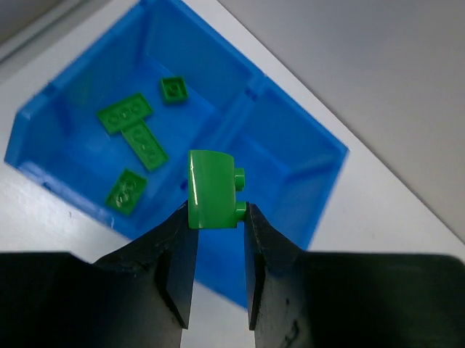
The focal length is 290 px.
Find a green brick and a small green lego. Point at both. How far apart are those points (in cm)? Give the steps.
Green brick: pixel (118, 116), depth ≈ 35.6 cm
Small green lego: pixel (215, 180), depth ≈ 12.6 cm
Difference in the image plane ≈ 15.5 cm
Depth difference = 35.6 - 12.6 = 23.0 cm
Straight-line distance = sqrt(difference in the image plane^2 + depth difference^2) = sqrt(15.5^2 + 23.0^2) = 27.7 cm
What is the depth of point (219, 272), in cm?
38.3
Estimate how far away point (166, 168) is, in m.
0.38
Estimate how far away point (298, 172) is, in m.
0.44
